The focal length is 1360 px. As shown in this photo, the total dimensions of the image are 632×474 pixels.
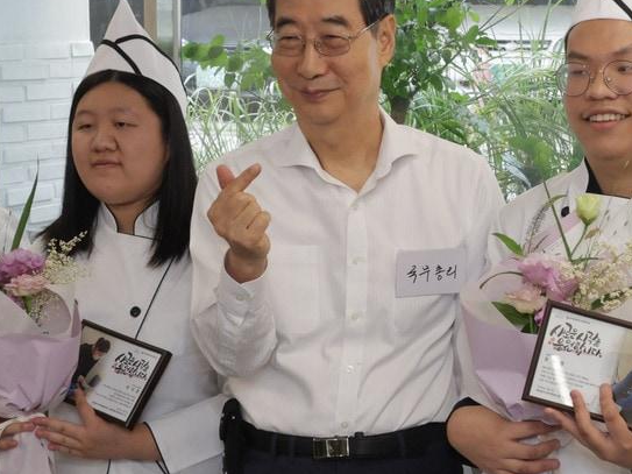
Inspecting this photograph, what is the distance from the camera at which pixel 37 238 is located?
2.54 metres

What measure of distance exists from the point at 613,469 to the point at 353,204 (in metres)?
0.62

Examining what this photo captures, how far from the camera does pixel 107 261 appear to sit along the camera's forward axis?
2.46 metres

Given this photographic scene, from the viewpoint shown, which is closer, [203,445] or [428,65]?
[203,445]

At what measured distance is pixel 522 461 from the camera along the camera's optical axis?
6.50 feet

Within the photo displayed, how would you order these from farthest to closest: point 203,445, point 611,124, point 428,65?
point 428,65, point 203,445, point 611,124

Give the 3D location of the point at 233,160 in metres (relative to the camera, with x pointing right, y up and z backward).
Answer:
(-0.14, 0.13, -2.37)

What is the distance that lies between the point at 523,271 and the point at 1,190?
338 cm

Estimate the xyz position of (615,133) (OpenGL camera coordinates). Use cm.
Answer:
(44, 16, -199)

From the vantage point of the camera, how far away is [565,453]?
2.01 m

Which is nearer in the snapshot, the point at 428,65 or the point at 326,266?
the point at 326,266

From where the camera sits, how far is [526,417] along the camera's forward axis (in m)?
1.98

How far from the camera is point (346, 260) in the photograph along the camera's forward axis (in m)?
2.23

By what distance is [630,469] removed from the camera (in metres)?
1.91

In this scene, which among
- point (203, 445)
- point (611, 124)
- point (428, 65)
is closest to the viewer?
point (611, 124)

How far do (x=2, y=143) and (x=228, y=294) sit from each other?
10.0 feet

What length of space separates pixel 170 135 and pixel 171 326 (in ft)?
1.12

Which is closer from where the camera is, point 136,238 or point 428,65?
point 136,238

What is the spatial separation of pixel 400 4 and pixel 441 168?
1.87 metres

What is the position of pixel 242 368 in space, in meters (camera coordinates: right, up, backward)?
(-0.12, -0.21, -2.20)

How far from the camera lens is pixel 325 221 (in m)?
2.26

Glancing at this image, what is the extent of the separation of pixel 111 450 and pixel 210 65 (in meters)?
2.32

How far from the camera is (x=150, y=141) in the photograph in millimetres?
2451
